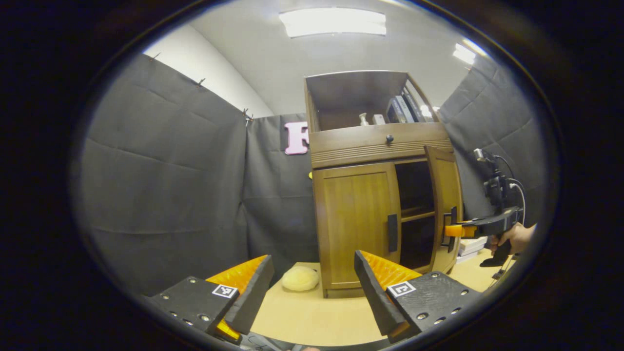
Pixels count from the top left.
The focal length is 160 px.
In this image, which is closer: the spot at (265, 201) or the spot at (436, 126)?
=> The spot at (436, 126), by the look of it.
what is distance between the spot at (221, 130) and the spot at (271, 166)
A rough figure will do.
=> Approximately 0.6 metres.
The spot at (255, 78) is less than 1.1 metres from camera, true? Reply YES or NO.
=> NO.
